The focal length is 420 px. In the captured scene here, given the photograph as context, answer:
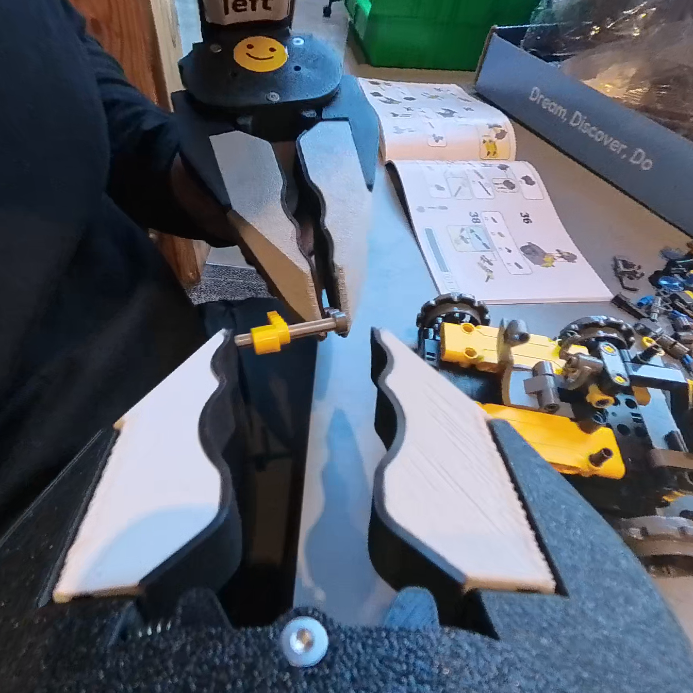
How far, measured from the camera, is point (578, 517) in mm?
75

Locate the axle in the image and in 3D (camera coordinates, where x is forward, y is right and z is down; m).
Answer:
(305,326), at (0.144, -0.015, -0.006)

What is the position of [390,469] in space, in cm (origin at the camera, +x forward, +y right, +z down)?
(8.1, 0.8, 2.5)

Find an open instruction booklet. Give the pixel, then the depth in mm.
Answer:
(503, 229), 350 mm

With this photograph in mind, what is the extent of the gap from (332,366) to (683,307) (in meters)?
0.251

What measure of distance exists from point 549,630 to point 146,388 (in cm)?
19.5

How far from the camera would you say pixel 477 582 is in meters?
0.062

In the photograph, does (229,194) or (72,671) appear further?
(229,194)

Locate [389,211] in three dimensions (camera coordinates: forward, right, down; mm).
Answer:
(352, 32, -108)

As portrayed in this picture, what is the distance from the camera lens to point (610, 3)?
1.446ft

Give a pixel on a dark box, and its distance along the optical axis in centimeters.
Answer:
[615,149], 41.5 centimeters

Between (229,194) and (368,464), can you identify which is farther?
(368,464)

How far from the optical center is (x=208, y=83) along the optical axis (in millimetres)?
190

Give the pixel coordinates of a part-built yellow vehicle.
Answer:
(562,390)

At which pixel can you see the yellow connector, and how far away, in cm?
(269,333), 13.4 cm

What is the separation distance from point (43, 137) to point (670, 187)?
0.452m

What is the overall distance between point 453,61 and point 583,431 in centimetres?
55.1

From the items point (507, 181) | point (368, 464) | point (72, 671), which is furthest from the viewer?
point (507, 181)

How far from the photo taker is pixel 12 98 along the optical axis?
0.157m

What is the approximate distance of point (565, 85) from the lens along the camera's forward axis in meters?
0.436

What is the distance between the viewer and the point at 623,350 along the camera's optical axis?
0.739ft

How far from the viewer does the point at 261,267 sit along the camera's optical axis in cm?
16.5
